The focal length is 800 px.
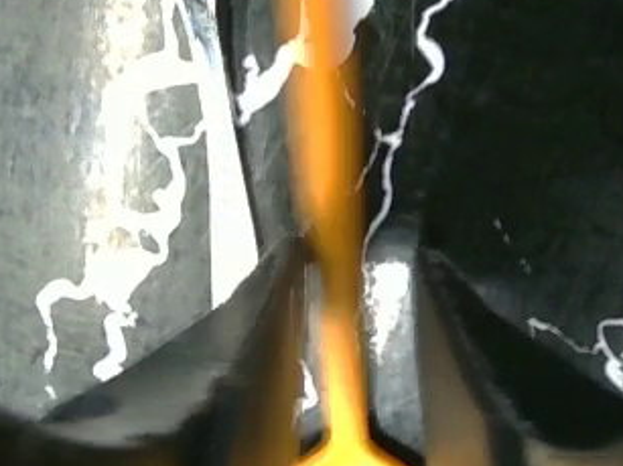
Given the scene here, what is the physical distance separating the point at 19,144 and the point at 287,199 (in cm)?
5.5

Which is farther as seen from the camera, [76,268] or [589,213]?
[76,268]

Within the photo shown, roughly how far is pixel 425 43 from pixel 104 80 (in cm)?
6.0

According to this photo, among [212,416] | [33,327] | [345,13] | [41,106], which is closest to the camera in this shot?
[212,416]

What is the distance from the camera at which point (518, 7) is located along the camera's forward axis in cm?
12.6

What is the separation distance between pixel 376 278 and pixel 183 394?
3.08 inches

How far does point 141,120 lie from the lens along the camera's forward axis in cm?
15.1

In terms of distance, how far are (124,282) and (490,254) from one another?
0.075m

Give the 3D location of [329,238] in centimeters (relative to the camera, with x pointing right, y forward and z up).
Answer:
(0.4, 15.2, -0.1)

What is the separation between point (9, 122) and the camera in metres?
0.157

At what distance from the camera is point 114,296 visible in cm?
17.1

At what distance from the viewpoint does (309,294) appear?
157mm

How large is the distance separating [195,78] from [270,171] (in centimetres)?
2.2

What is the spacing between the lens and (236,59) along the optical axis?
5.56 inches

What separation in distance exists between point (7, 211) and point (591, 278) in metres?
0.117

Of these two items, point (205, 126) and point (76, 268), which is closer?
point (205, 126)

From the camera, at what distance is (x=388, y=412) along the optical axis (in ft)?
0.550

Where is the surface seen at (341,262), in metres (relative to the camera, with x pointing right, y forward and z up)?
(0.006, 0.153, -0.005)

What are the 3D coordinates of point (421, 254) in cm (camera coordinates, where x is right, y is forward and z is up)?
(1.9, 13.5, -0.3)

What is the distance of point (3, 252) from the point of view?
17.2 centimetres

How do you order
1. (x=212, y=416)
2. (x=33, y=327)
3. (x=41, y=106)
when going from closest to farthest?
(x=212, y=416)
(x=41, y=106)
(x=33, y=327)

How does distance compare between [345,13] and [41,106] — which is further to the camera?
[41,106]

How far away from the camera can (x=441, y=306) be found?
0.108 m
